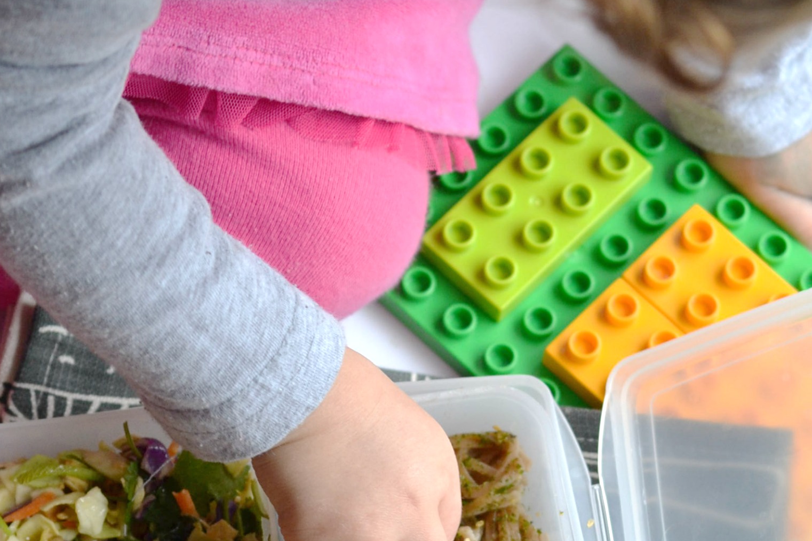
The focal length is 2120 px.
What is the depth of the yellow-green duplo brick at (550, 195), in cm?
59.2
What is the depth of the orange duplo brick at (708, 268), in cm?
59.0
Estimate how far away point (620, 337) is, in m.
0.585
